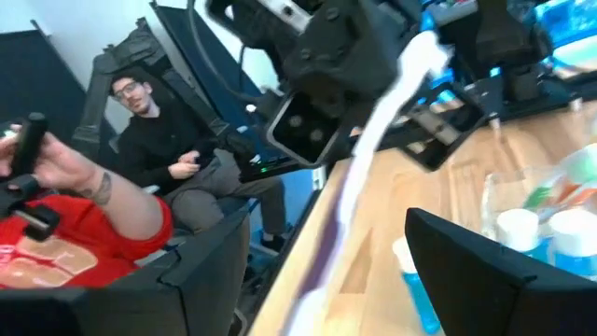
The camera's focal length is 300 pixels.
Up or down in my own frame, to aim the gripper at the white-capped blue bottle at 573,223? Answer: Down.
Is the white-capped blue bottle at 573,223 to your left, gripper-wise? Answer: No.
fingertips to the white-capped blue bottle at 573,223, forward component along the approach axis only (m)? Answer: Around 0.066 meters.
